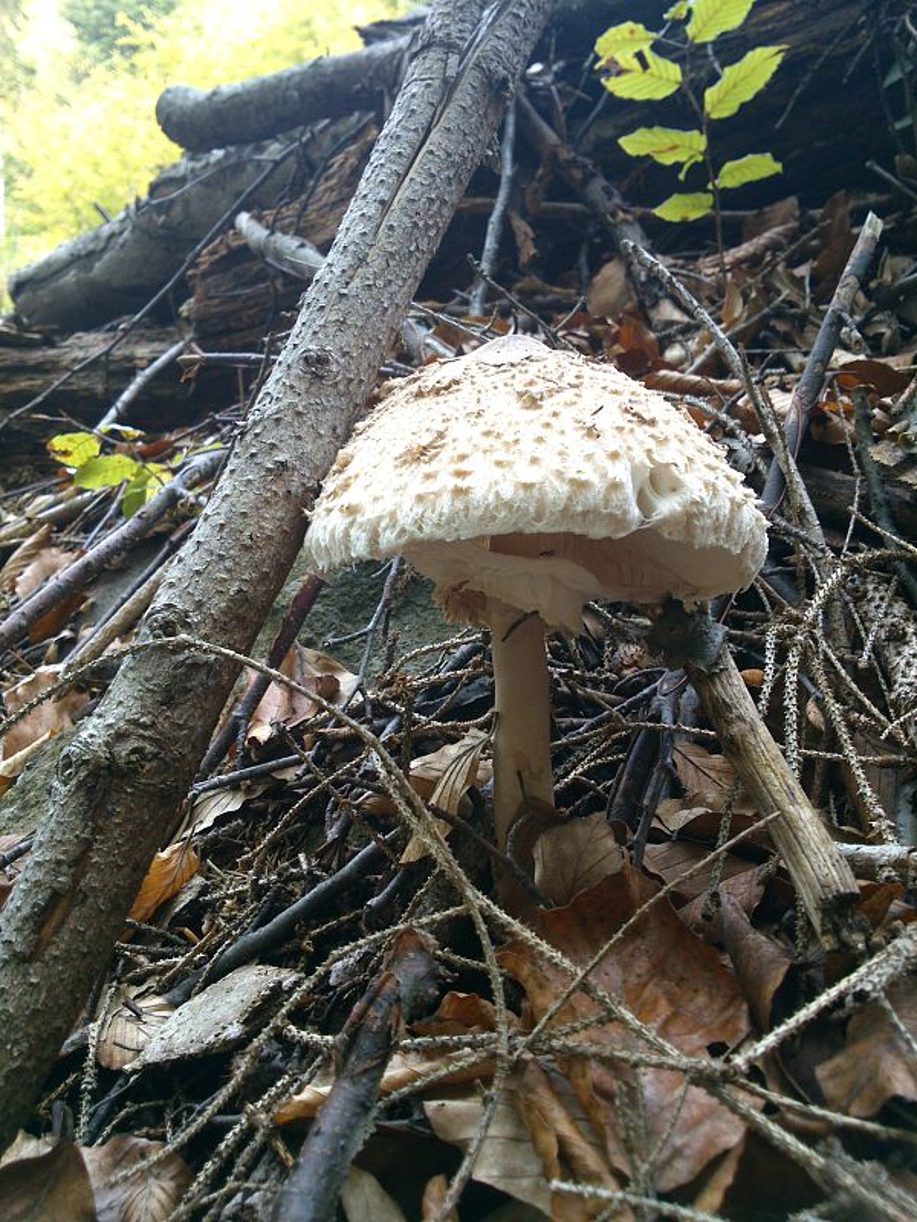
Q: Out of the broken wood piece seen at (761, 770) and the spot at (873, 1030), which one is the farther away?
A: the broken wood piece seen at (761, 770)
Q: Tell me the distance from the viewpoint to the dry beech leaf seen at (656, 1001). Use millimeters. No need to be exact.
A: 230 millimeters
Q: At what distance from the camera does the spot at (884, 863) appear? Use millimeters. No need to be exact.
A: 233 millimeters
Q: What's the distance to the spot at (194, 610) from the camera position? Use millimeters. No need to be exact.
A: 268 millimeters
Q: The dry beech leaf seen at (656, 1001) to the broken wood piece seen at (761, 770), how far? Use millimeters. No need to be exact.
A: 69 millimeters
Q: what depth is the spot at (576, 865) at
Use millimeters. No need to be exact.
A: 279 millimeters
